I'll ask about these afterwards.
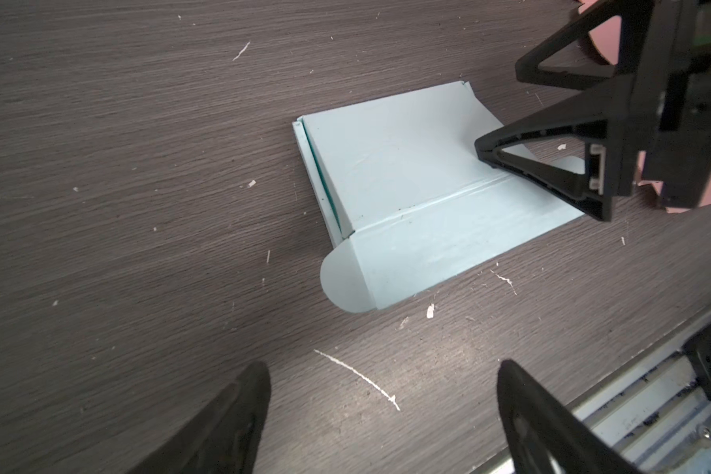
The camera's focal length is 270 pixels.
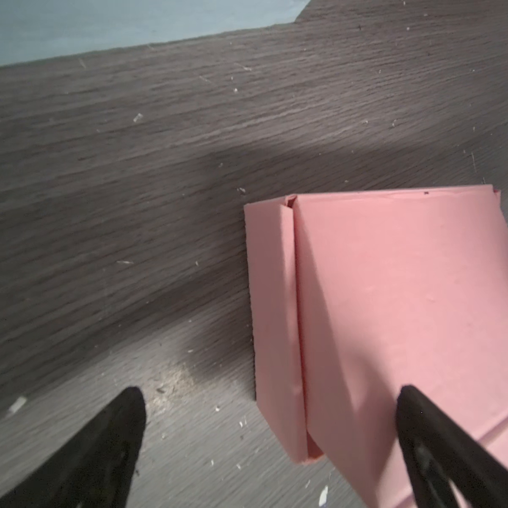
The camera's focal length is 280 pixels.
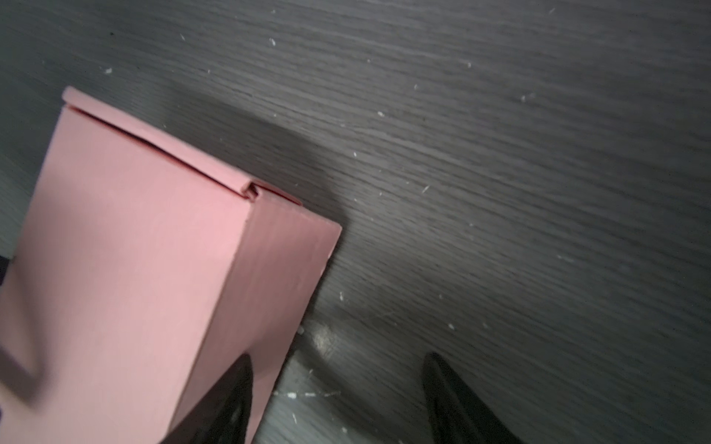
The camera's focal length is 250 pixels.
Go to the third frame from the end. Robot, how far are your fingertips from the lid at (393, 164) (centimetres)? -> Around 12.3 centimetres to the lid at (393, 164).
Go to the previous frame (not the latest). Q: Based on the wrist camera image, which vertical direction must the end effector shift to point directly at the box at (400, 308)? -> Should be up.
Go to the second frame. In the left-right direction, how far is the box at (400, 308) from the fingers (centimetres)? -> Close to 5.3 centimetres to the right.
